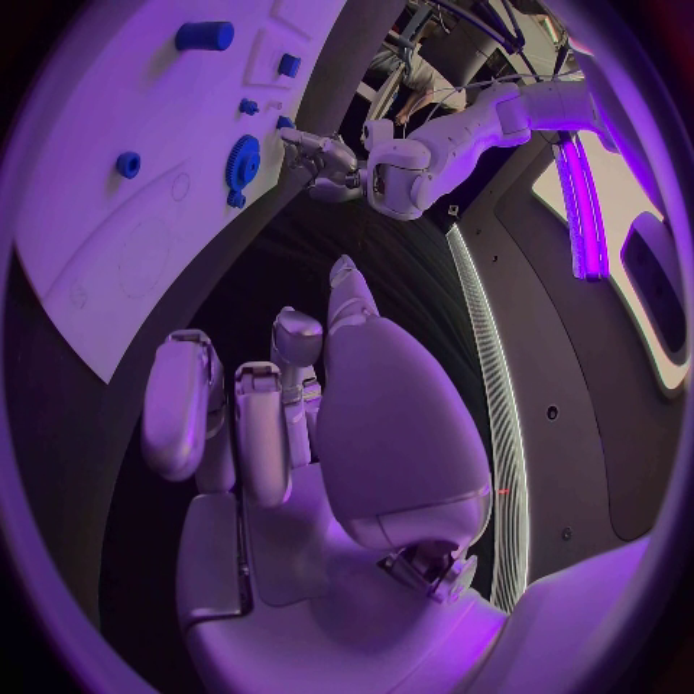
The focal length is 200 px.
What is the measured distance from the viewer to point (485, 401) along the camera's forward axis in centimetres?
126.3

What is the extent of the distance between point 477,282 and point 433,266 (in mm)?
597

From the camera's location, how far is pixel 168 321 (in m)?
0.205

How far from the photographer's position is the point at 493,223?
1.720 m

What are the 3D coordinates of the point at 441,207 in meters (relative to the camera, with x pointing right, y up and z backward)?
(1.414, 1.574, -2.266)

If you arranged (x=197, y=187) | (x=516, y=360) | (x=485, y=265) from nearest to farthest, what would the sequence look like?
(x=197, y=187) → (x=516, y=360) → (x=485, y=265)

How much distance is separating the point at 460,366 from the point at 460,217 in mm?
2143

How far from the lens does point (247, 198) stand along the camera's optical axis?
26.4cm

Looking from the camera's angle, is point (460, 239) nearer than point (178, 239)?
No

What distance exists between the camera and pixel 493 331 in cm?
139.5

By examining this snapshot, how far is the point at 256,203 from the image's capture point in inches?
12.90

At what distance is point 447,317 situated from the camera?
1.399 meters

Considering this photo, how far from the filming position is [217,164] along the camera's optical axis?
0.503ft

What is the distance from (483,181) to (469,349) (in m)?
2.161

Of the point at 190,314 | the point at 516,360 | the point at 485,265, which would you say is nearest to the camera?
the point at 190,314

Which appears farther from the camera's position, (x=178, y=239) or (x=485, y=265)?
(x=485, y=265)

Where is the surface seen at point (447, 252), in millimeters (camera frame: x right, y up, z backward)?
(1322, 945, -2108)

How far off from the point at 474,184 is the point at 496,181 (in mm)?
319

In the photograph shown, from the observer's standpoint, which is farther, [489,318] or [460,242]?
[460,242]

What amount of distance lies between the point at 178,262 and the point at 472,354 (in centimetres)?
178.4

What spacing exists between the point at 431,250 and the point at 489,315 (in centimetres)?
77.6

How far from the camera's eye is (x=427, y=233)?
6.378ft

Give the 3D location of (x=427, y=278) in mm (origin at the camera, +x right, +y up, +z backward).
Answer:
(705, 452, -1471)
